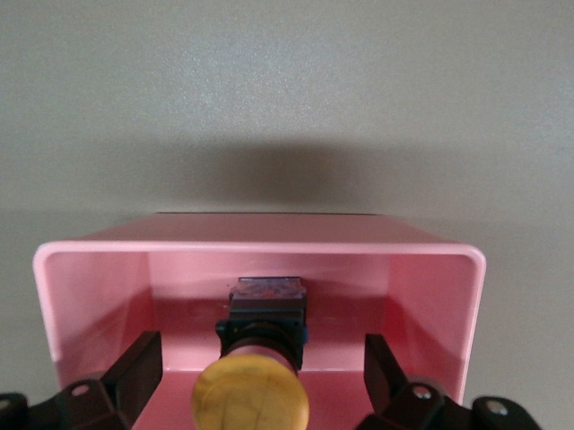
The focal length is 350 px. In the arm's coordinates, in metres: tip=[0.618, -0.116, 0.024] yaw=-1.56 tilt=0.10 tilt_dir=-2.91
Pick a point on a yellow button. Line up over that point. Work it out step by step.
Yellow button: pixel (251, 398)
Where the gripper would land: (267, 316)
Offset right in the picture ≈ -0.003 m
Offset up in the picture ≈ 0.015 m, ignoring height (the point only appears below the landing spot because of the viewpoint)
Picture right, in the arm's axes = (cos(yaw), sin(yaw)) = (cos(-1.56), sin(-1.56)) = (0.011, -1.000)
Picture up, in the arm's axes = (-sin(yaw), cos(yaw)) = (1.000, 0.011)
Move = offset right × picture right + offset up × picture up = -0.003 × (0.011, -1.000) + 0.015 × (1.000, 0.011) = (0.015, 0.003) m
Goal = tip + move = (0.618, -0.116) + (0.015, 0.003) = (0.633, -0.113) m
Distance to move = √(0.015² + 0.003²) = 0.015 m
Lined up before moving (within 0.02 m)? 0.015 < 0.02, so yes
